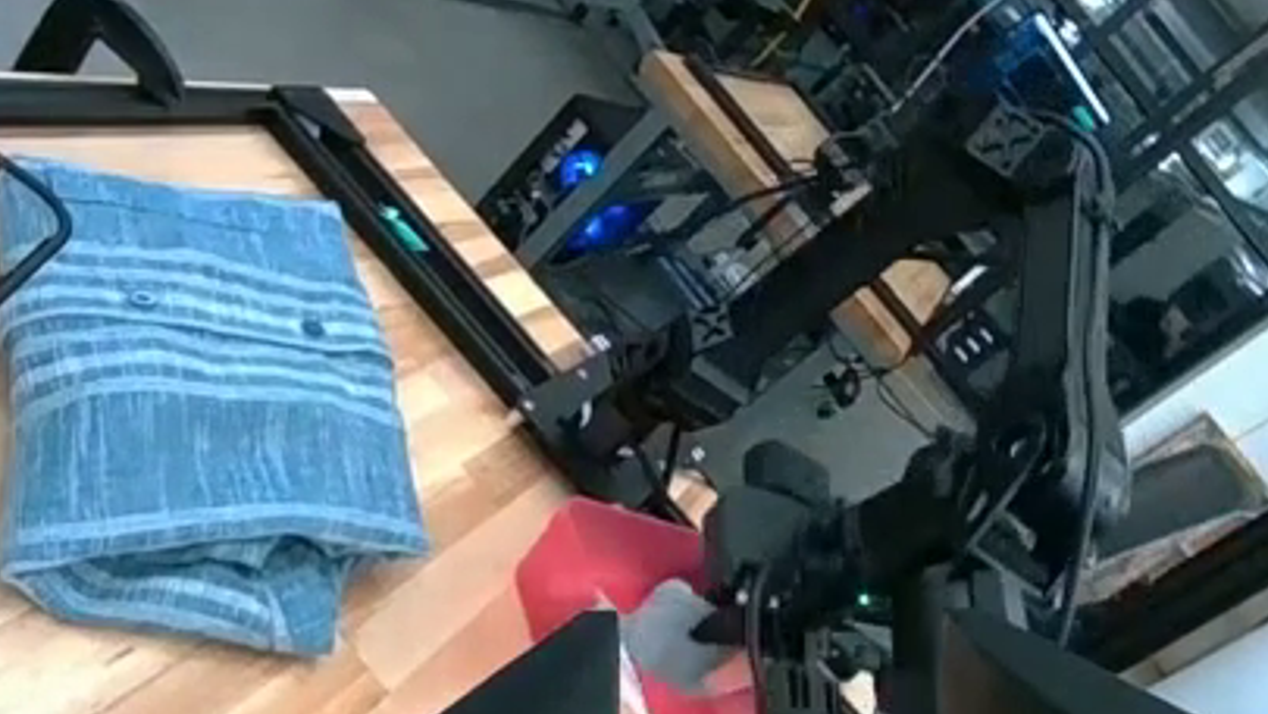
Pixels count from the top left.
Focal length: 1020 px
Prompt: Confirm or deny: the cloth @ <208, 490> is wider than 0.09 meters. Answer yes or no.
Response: yes

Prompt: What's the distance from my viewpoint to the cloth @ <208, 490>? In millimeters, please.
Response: It's 493 millimeters away.

